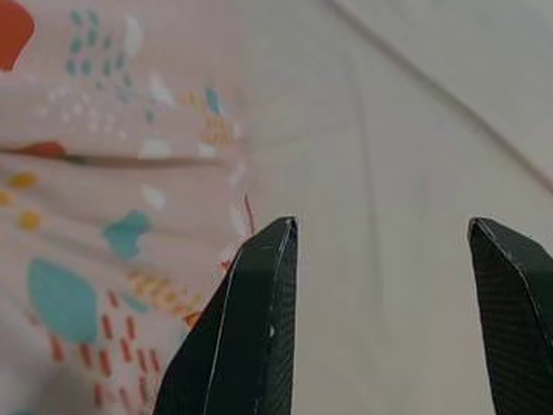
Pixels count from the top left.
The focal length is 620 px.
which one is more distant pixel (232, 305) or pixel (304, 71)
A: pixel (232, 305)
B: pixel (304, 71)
B
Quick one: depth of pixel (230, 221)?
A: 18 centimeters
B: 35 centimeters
B
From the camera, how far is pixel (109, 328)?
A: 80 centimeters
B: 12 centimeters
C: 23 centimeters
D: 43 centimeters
C
